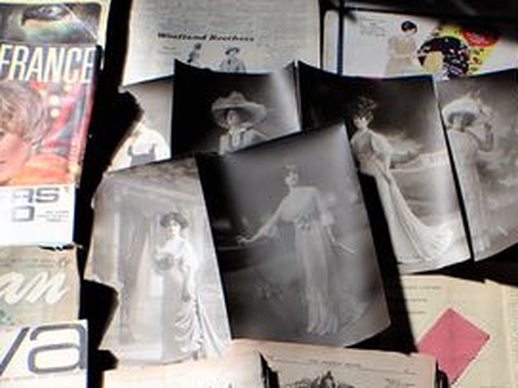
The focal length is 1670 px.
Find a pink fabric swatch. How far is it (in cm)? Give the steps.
Pixel: (454, 343)
Opposite edges: (450, 383), (456, 310)
Span in pixels = sqrt((456 - 450)**2 + (383 - 310)**2) = 73 px
Real span ~ 7.7 cm
Depth = focal length * real span / span in pixels = 1670 * 7.7 / 73 = 176.2 cm
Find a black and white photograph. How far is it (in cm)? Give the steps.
Pixel: (294, 240)
Opposite edges: (263, 143), (330, 345)
Span in pixels = sqrt((330 - 263)**2 + (345 - 143)**2) = 213 px
Real span ~ 22.3 cm
Depth = focal length * real span / span in pixels = 1670 * 22.3 / 213 = 174.8 cm
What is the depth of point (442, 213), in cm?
181.3
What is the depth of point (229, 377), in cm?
167.2
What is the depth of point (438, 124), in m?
1.859
